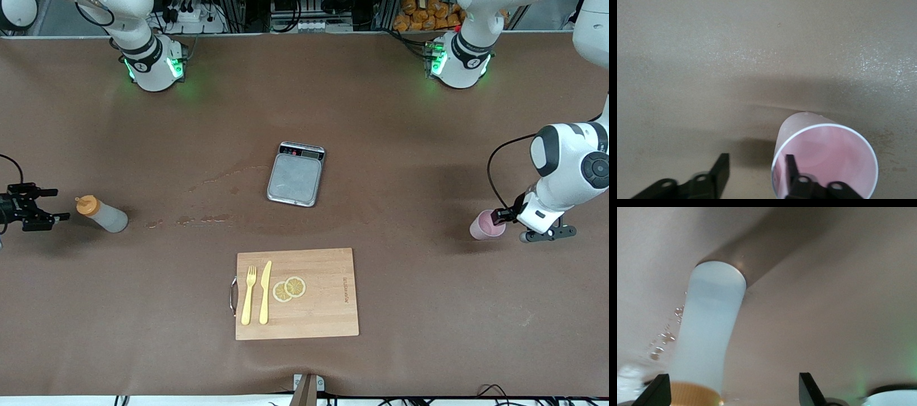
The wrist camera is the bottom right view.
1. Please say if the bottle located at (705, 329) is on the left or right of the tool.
Left
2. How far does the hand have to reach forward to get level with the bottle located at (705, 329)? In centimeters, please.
Around 5.2cm
